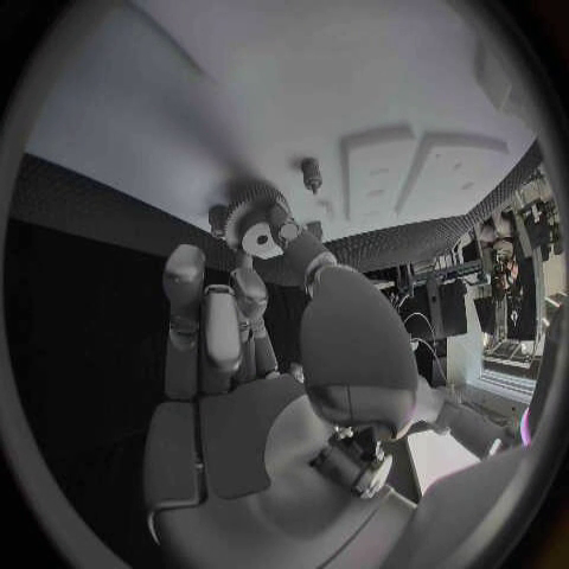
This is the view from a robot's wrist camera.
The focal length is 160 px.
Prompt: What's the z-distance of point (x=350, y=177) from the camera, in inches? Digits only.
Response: 4.3

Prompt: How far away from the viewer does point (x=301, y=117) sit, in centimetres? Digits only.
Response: 7.1

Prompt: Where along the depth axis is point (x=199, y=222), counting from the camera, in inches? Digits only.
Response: 6.3

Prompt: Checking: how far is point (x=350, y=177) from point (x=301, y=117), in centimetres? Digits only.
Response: 5.9

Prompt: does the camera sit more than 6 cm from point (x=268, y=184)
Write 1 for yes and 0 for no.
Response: 1

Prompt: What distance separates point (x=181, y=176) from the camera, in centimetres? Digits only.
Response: 9.7

